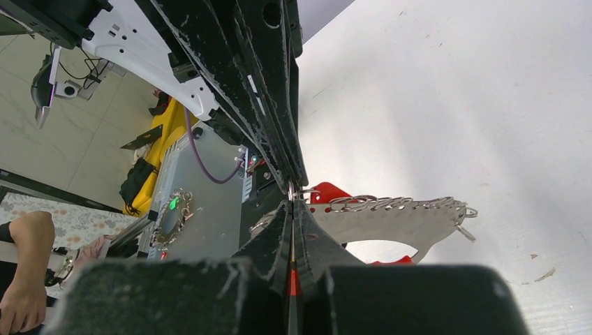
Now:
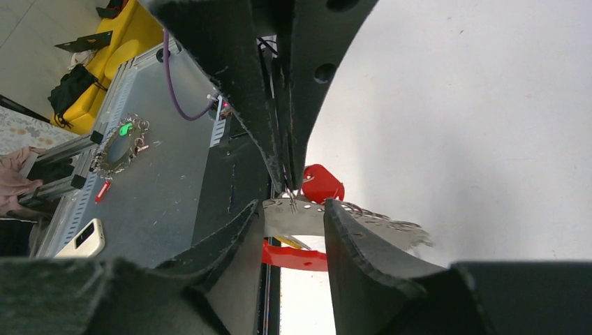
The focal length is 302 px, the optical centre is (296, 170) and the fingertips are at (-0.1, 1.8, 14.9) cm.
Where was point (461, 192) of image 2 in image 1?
[473, 191]
